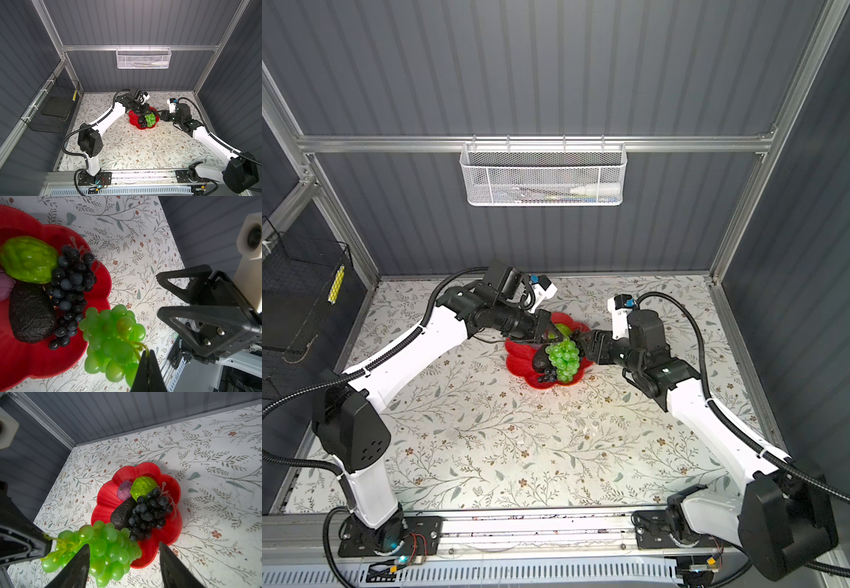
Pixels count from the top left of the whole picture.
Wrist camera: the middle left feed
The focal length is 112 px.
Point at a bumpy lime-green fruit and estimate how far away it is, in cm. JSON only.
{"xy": [28, 258], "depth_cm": 15.7}
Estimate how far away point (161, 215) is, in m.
0.481
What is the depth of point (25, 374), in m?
0.166
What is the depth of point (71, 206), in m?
0.263
